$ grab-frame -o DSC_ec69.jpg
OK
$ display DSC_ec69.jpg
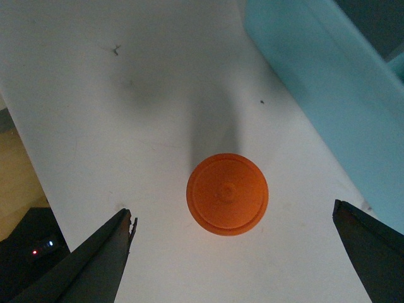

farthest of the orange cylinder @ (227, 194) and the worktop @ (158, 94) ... worktop
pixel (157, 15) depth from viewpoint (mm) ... 253
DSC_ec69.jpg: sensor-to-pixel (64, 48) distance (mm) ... 244
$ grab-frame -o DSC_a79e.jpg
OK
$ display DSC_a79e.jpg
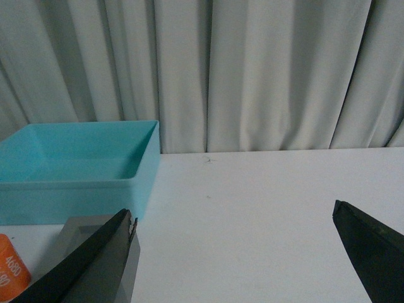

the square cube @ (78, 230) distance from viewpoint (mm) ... 347
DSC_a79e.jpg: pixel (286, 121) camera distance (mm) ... 631
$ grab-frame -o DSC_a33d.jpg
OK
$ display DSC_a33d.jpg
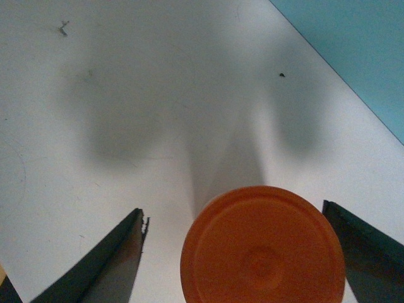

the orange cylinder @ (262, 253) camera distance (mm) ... 69
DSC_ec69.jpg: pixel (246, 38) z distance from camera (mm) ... 244
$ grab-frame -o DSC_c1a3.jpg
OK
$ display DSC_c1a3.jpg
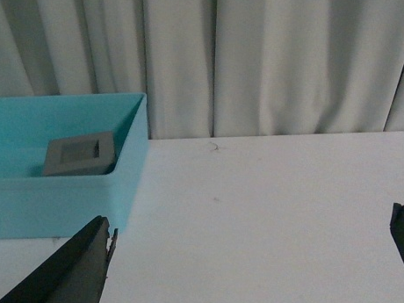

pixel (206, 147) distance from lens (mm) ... 636
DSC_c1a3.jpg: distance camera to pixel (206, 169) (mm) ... 577
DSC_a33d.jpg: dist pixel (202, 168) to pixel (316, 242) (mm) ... 87
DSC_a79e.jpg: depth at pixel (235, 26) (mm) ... 484
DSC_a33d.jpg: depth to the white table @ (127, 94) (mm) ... 157
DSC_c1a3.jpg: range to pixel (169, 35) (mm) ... 537
